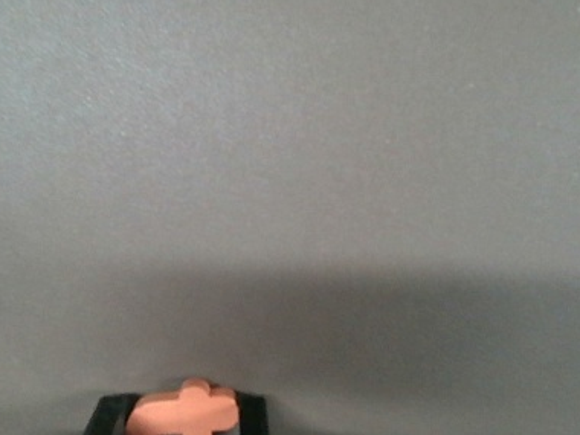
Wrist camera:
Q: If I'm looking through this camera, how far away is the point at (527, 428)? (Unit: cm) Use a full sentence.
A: The distance between the camera and the point at (527, 428) comes out to 16.5 cm.
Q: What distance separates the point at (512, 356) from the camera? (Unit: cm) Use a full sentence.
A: The point at (512, 356) lies at roughly 16.4 cm from the camera.
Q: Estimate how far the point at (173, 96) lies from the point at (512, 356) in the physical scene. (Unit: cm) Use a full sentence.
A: In the real scene, the point at (512, 356) and the point at (173, 96) are separated by 11.4 cm, point to point.
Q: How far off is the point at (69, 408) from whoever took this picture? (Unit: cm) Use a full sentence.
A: The camera sees the point at (69, 408) at a depth of 15.7 cm.
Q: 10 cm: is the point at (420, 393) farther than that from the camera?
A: Yes
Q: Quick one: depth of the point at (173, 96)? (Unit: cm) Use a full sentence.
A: From the lens, the point at (173, 96) is about 15.6 cm away.
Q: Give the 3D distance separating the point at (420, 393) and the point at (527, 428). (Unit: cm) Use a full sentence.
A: From the point at (420, 393) to the point at (527, 428) it is 3.0 cm.
